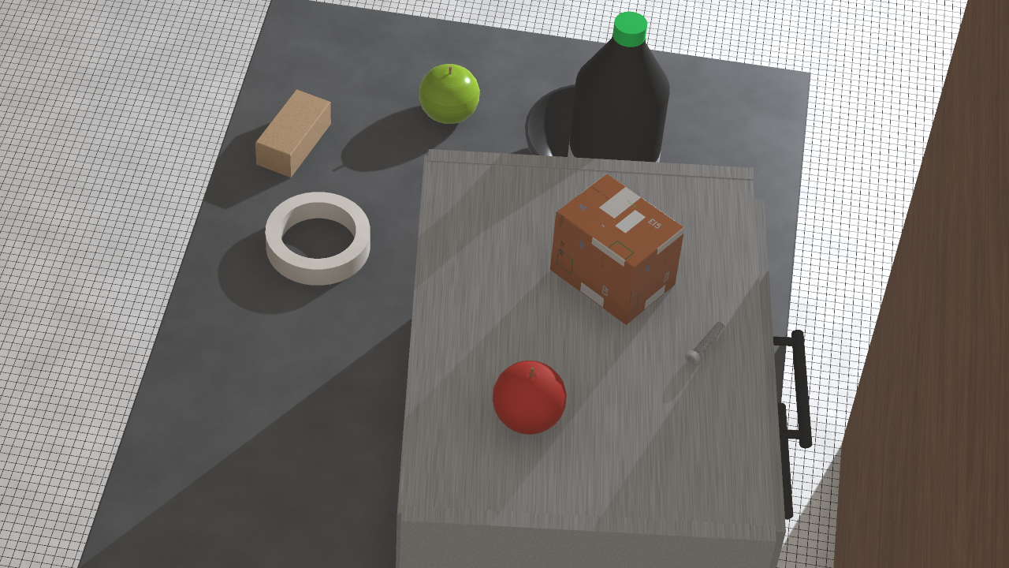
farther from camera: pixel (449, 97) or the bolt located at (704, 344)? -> pixel (449, 97)
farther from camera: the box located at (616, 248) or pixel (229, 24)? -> pixel (229, 24)
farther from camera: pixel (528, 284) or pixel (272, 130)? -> pixel (272, 130)
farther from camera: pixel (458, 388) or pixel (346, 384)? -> pixel (346, 384)
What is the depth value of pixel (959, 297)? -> approx. 202 cm
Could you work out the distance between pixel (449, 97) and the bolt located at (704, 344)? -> approx. 55 cm
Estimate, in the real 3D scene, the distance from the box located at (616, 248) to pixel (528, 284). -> approx. 10 cm
